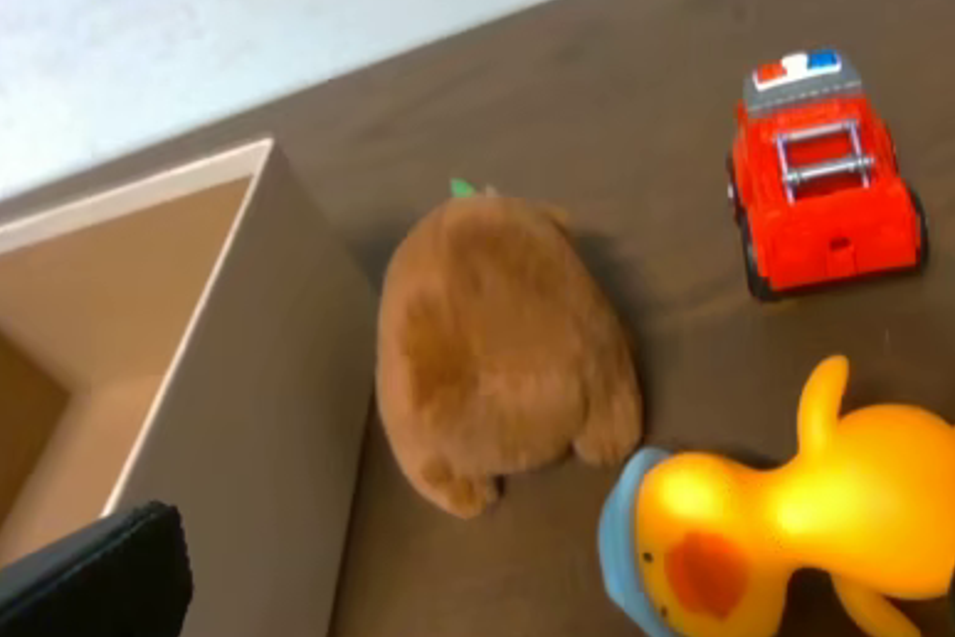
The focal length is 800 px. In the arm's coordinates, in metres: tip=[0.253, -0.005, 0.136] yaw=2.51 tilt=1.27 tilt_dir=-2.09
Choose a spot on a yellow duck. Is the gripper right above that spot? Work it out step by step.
Yellow duck: at (825, 524)
Going straight down, the gripper lands: below the picture
Gap right in the picture ≈ 0.032 m
Gap up in the picture ≈ 0.060 m
Picture right, in the arm's axes = (cos(yaw), sin(yaw)) = (cos(2.51), sin(2.51)) = (-0.807, 0.590)
Picture up, in the arm's axes = (-sin(yaw), cos(yaw)) = (-0.590, -0.807)
Move = gap right × picture right + gap up × picture up = 0.032 × (-0.807, 0.590) + 0.060 × (-0.590, -0.807) = (-0.061, -0.030) m
New position = tip + move = (0.253, -0.005) + (-0.061, -0.030) = (0.192, -0.035) m
Length of the move = √((-0.061)² + (-0.030)²) = 0.068 m
Lined up (within 0.02 m)? 0.068 ≥ 0.02, so no
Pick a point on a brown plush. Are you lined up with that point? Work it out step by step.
Brown plush: at (504, 349)
Going straight down, the gripper lands: below the picture
Gap right in the picture ≈ -0.049 m
Gap up in the picture ≈ 0.123 m
Picture right, in the arm's axes = (cos(yaw), sin(yaw)) = (cos(2.51), sin(2.51)) = (-0.807, 0.590)
Picture up, in the arm's axes = (-sin(yaw), cos(yaw)) = (-0.590, -0.807)
Move = gap right × picture right + gap up × picture up = -0.049 × (-0.807, 0.590) + 0.123 × (-0.590, -0.807) = (-0.033, -0.128) m
New position = tip + move = (0.253, -0.005) + (-0.033, -0.128) = (0.220, -0.133) m
Length of the move = √((-0.033)² + (-0.128)²) = 0.132 m
Lined up (within 0.02 m)? 0.132 ≥ 0.02, so no
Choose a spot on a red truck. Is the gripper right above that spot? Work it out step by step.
Red truck: at (825, 181)
Going straight down, the gripper lands: below the picture
Gap right in the picture ≈ 0.060 m
Gap up in the picture ≈ 0.174 m
Picture right, in the arm's axes = (cos(yaw), sin(yaw)) = (cos(2.51), sin(2.51)) = (-0.807, 0.590)
Picture up, in the arm's axes = (-sin(yaw), cos(yaw)) = (-0.590, -0.807)
Move = gap right × picture right + gap up × picture up = 0.060 × (-0.807, 0.590) + 0.174 × (-0.590, -0.807) = (-0.151, -0.105) m
New position = tip + move = (0.253, -0.005) + (-0.151, -0.105) = (0.102, -0.110) m
Length of the move = √((-0.151)² + (-0.105)²) = 0.184 m
Lined up (within 0.02 m)? 0.184 ≥ 0.02, so no
